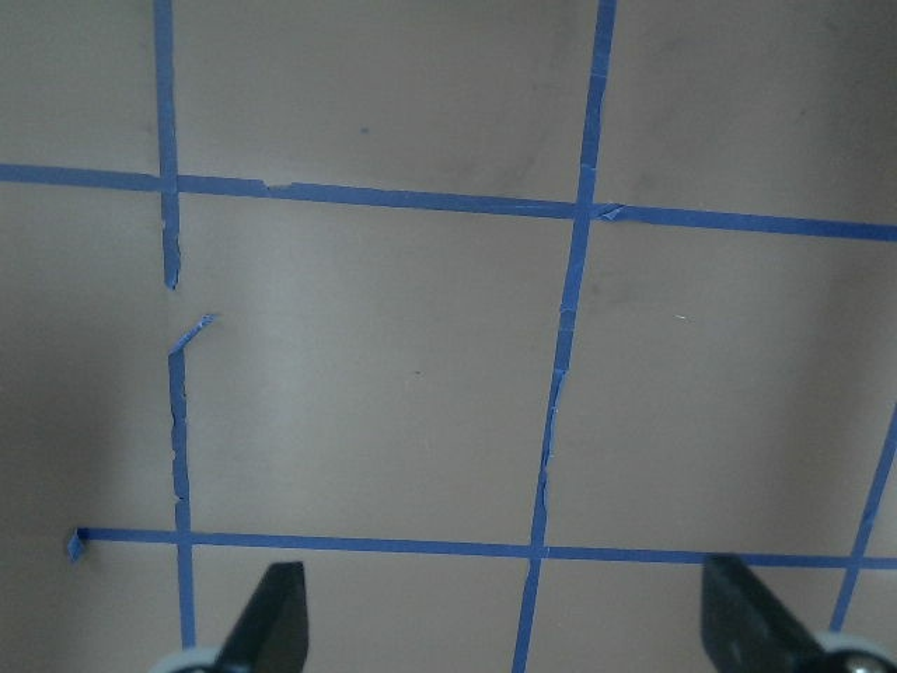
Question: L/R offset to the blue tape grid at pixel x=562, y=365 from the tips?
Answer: It's 58 millimeters to the right.

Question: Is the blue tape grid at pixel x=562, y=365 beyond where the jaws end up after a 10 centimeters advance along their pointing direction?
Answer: Yes.

